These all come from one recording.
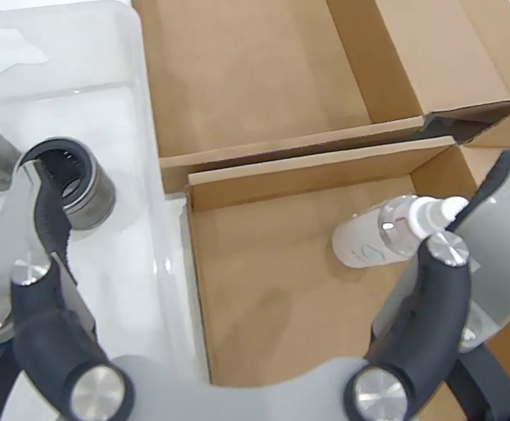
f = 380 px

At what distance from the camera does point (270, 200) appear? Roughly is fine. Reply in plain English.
Point (270, 200) has a depth from the camera of 33 centimeters.
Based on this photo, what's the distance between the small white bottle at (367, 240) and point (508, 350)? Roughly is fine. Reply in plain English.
The segment joining the small white bottle at (367, 240) and point (508, 350) has a length of 14 centimeters.
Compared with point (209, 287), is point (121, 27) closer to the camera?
Yep.
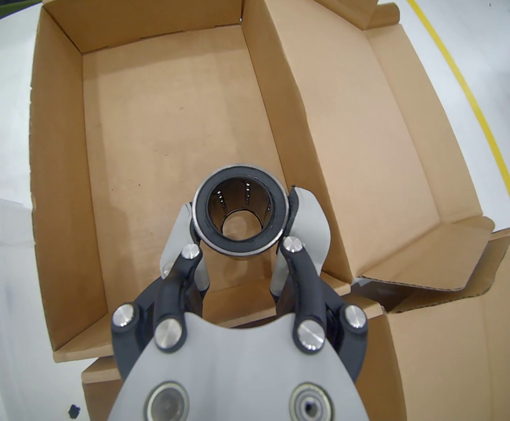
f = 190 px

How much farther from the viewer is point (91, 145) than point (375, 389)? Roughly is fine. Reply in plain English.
The additional distance from the camera to point (91, 145), beyond point (375, 389), is 5 centimeters.
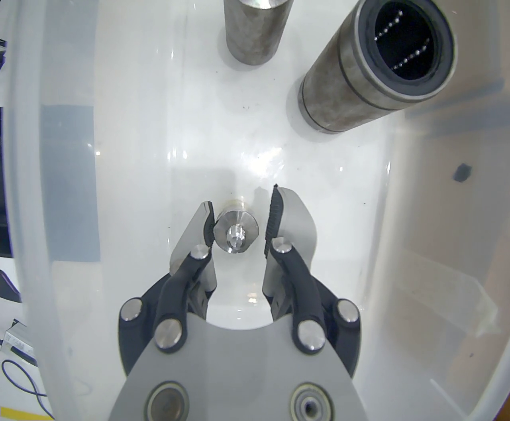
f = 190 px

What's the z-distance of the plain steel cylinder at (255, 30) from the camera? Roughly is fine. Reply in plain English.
The plain steel cylinder at (255, 30) has a depth from the camera of 10 centimeters.
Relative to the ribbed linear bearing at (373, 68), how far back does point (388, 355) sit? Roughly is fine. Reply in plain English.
The distance from the camera to point (388, 355) exceeds that to the ribbed linear bearing at (373, 68) by 8 centimeters.
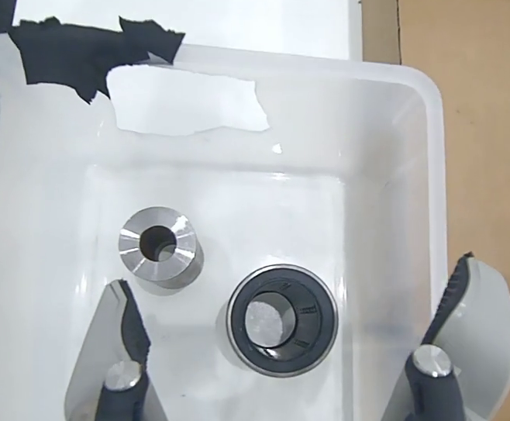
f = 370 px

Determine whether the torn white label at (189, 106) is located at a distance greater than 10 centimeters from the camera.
Yep.
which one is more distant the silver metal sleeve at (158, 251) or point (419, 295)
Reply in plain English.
Of the two, the silver metal sleeve at (158, 251) and point (419, 295), the farther is the silver metal sleeve at (158, 251).
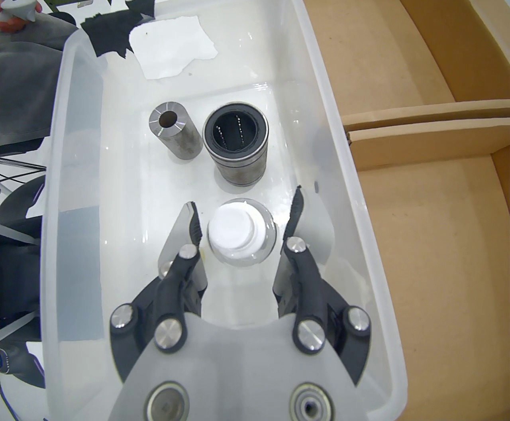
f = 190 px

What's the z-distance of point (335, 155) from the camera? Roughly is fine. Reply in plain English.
The camera sees point (335, 155) at a depth of 11 centimeters.
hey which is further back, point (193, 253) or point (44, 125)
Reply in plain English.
Of point (193, 253) and point (44, 125), the more distant from the viewpoint is point (44, 125).
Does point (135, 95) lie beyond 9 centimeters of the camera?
Yep.
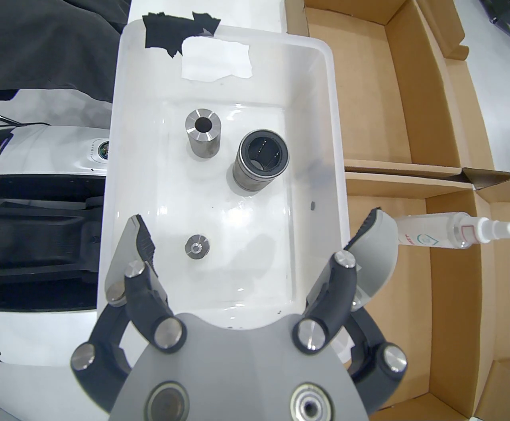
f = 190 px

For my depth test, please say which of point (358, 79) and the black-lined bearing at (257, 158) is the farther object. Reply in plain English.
Comparing the black-lined bearing at (257, 158) and point (358, 79), the more distant object is point (358, 79).
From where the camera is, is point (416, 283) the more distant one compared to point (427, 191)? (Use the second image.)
Nope.
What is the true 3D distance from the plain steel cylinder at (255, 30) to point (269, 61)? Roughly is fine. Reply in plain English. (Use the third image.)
Measured in 3D, the distance from the plain steel cylinder at (255, 30) to point (269, 61) is 4 centimeters.
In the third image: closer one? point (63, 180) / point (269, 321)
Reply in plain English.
Point (63, 180) and point (269, 321) differ in depth, and the closer of them is point (63, 180).
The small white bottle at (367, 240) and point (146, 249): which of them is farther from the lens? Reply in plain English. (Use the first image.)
Of the small white bottle at (367, 240) and point (146, 249), the more distant from the viewpoint is point (146, 249).
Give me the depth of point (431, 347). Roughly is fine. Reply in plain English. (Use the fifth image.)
Seen from the camera, point (431, 347) lies at a depth of 16 centimeters.
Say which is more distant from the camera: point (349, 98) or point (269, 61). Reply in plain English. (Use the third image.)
Of point (349, 98) and point (269, 61), the more distant from the viewpoint is point (269, 61).
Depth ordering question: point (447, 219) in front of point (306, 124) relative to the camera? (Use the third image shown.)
Yep.
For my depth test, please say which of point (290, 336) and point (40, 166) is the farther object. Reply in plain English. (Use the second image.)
Comparing point (40, 166) and point (290, 336), the more distant object is point (40, 166).
